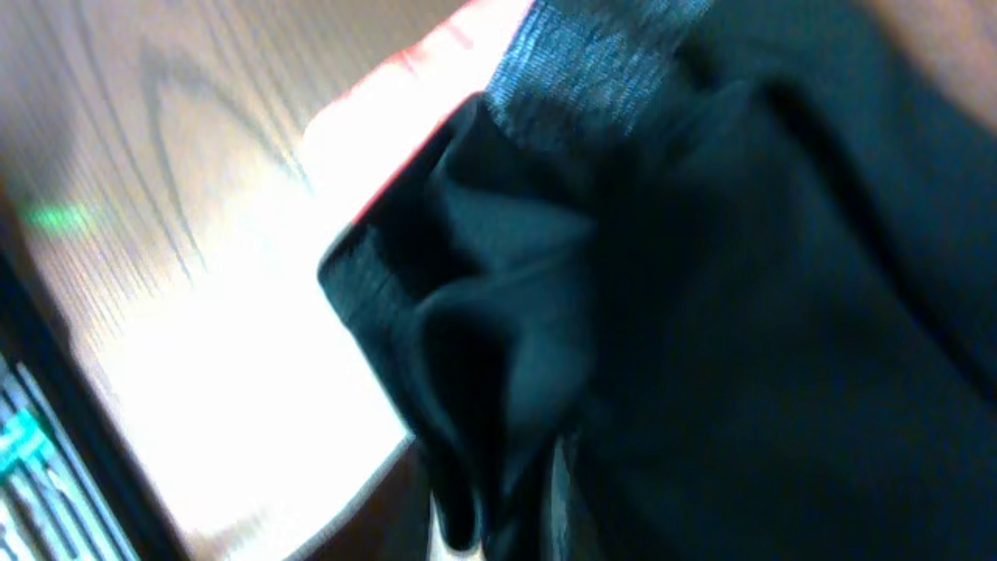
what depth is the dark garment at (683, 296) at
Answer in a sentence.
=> Looking through the camera, the dark garment is about 165mm away.
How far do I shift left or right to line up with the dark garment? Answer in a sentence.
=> Measured sideways from the fingers, the position of the dark garment is 62mm to the right.
